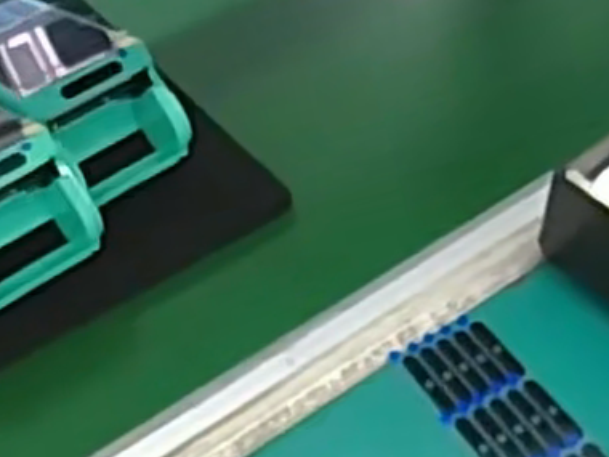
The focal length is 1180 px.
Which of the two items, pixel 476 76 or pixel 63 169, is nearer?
pixel 63 169

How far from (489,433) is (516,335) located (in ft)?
0.191

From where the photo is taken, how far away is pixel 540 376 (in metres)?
0.562

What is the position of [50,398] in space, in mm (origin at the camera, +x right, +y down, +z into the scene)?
(-127, 85, 580)

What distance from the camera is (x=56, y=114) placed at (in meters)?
0.603

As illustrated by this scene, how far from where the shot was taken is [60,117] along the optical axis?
0.604 m

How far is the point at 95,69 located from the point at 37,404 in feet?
0.582

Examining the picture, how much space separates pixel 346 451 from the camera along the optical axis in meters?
0.533

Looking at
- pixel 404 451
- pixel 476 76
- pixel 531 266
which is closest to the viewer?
pixel 404 451

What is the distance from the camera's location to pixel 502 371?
1.840 ft

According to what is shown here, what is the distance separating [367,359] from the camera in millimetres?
565

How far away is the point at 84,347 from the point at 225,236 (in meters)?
0.096

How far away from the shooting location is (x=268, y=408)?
1.784ft

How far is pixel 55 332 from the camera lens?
58.5 centimetres

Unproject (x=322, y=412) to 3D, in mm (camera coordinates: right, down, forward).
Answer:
(8, 85, 545)

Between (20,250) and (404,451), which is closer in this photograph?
(404,451)

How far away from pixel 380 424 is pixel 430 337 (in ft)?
0.182

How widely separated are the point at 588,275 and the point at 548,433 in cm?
8.8

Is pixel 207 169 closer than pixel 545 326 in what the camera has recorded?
No

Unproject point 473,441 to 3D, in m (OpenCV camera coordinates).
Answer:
(0.075, 0.096, 0.535)

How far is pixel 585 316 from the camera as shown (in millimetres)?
577

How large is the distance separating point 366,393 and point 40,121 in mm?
216

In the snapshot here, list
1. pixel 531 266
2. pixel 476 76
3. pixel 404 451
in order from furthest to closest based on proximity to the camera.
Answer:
pixel 476 76 > pixel 531 266 > pixel 404 451
